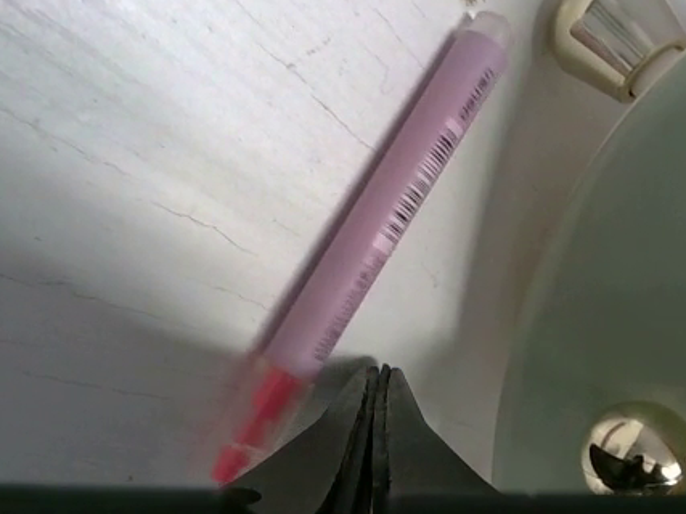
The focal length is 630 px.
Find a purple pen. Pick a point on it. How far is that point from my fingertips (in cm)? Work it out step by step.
Where the fingertips would meet: at (378, 381), depth ≈ 14.9 cm
Purple pen: at (296, 350), depth ≈ 12.6 cm
Ahead = object depth − fingertip depth = 12.6 − 14.9 = -2.3 cm
Right of the fingertips ≈ -1.6 cm
Down from the fingertips ≈ -0.9 cm
Straight-line distance = √(ahead² + right² + down²) = √((-2.3)² + (-1.6)² + (-0.9)²) = 2.9 cm
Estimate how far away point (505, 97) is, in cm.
14.3
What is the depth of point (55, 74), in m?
0.079
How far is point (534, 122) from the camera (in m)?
0.155
